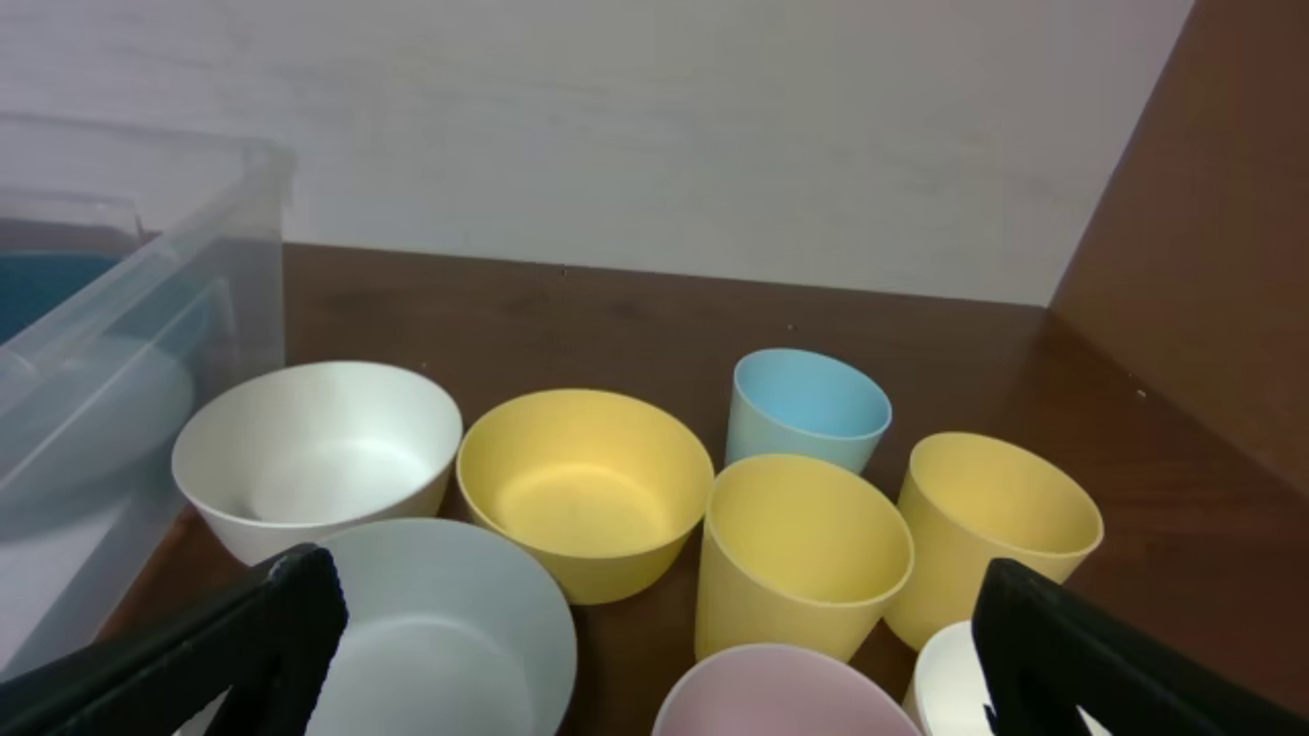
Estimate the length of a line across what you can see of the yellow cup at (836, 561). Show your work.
True size ≈ 7.2 cm
Endpoints: (702, 554), (910, 566)
Size in pixels = √((910 − 702)² + (566 − 554)²) = 208 px
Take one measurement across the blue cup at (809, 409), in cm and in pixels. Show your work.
True size ≈ 7.4 cm
Endpoints: (732, 404), (891, 416)
Size in pixels = √((891 − 732)² + (416 − 404)²) = 159 px
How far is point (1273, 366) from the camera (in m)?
0.474
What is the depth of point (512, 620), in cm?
25.8
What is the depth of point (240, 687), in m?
0.077
